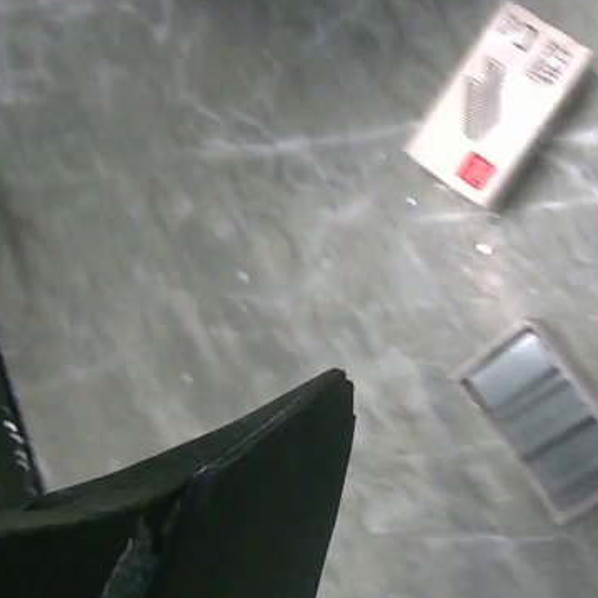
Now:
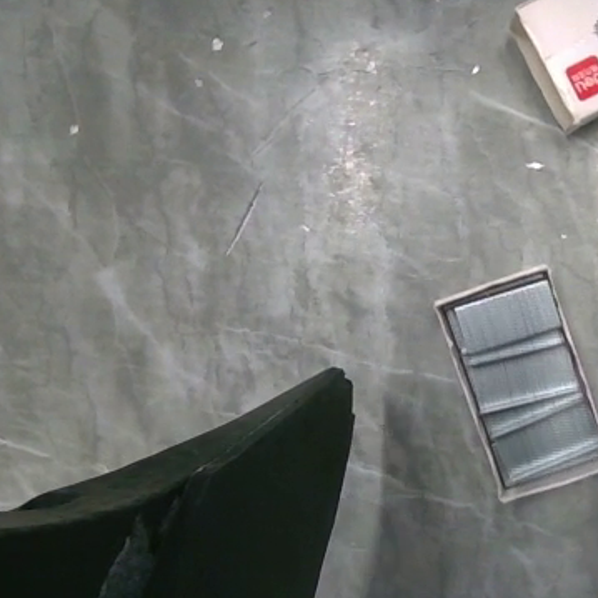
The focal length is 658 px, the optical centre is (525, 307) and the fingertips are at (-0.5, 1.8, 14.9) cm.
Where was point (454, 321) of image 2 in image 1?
[474, 388]
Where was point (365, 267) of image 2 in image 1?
[403, 383]
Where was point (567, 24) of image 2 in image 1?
[441, 140]
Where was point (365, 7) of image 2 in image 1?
[321, 199]
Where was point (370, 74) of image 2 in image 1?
[345, 243]
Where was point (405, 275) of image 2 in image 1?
[433, 376]
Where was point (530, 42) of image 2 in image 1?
[425, 166]
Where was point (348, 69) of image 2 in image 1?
[330, 247]
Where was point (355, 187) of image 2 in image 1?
[371, 328]
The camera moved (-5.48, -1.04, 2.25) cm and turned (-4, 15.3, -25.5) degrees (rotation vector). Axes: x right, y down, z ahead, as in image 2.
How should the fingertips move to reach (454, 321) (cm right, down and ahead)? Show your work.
Match in image 1: (474, 388)
Lens distortion: small
Corrected for the turn = (474, 388) rotated by (4, -15.3, 25.5) degrees = (273, 275)
Shift in x = 273 - 454 = -181 px
Pixels from centre = 273 - 525 = -252 px
Depth = (focal length * move right - pixels from centre * move ahead) / shift = (658 * (-5.48) - (-252) * 2.25) / (-181) = (-3605.84 - (-567)) / (-181) = -3038.84 / (-181) = 16.8 cm
Right of the camera = (x - centre x) * depth / focal length = (454 - 525) * 16.8 / 658 = -1.8 cm
Down from the camera = (y - centre y) * depth / focal length = (321 - 307) * 16.8 / 658 = 0.4 cm
Offset = (right, down, depth) - fingertips = (-1.8, 0.4, 16.8) - (-0.5, 1.8, 14.9) = (-1.3, -1.4, 1.9) cm
Between the fingers? no
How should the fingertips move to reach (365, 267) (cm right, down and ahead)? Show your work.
Match in image 1: (403, 383)
Lens distortion: small
Corrected for the turn = (403, 383) rotated by (4, -15.3, 25.5) degrees = (200, 237)
Shift in x = 200 - 365 = -165 px
Pixels from centre = 200 - 525 = -325 px
Depth = (focal length * move right - pixels from centre * move ahead) / shift = (658 * (-5.48) - (-325) * 2.25) / (-165) = (-3605.84 - (-731.25)) / (-165) = -2874.59 / (-165) = 17.4 cm
Right of the camera = (x - centre x) * depth / focal length = (365 - 525) * 17.4 / 658 = -4.2 cm
Down from the camera = (y - centre y) * depth / focal length = (267 - 307) * 17.4 / 658 = -1.1 cm
Offset = (right, down, depth) - fingertips = (-4.2, -1.1, 17.4) - (-0.5, 1.8, 14.9) = (-3.7, -2.9, 2.5) cm
Between the fingers? no
